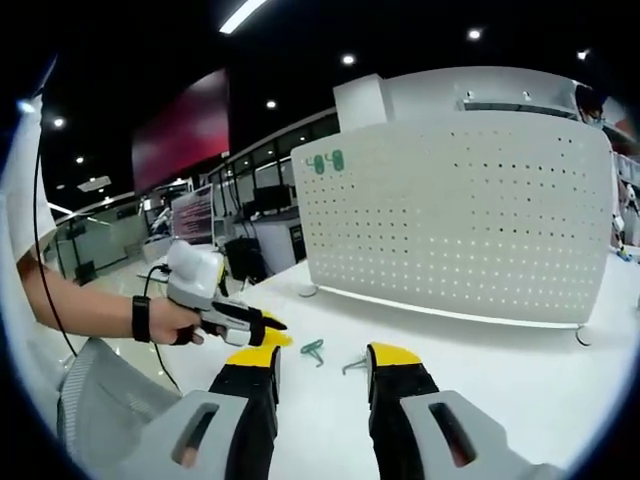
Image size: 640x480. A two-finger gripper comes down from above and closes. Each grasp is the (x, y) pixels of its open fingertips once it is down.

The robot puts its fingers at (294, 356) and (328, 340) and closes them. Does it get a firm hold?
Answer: Yes

